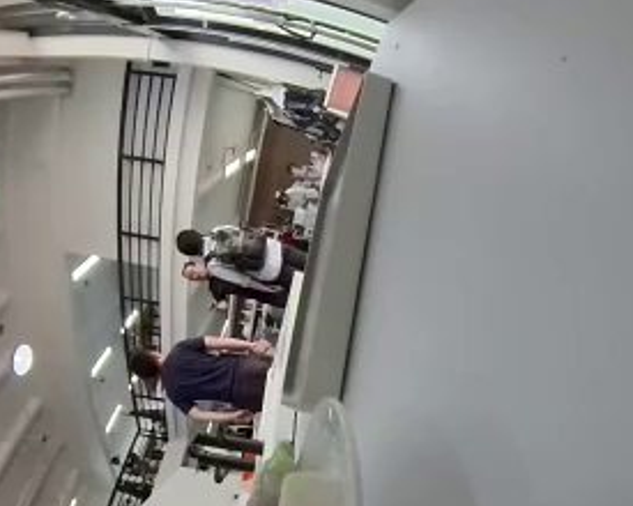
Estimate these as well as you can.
Between the tall black railing @ (x=143, y=171) and point (x=493, y=481), which is nearer the lens?
[A] the tall black railing @ (x=143, y=171) [B] point (x=493, y=481)
Answer: B
Is the distance from the camera to point (x=196, y=182) smaller than the distance from the camera to point (x=443, y=247)?
[A] No [B] Yes
Answer: A
Figure out the depth difference between point (x=252, y=60) and the closer point (x=438, y=295)
[A] 1.51 metres [B] 3.24 metres
Answer: B
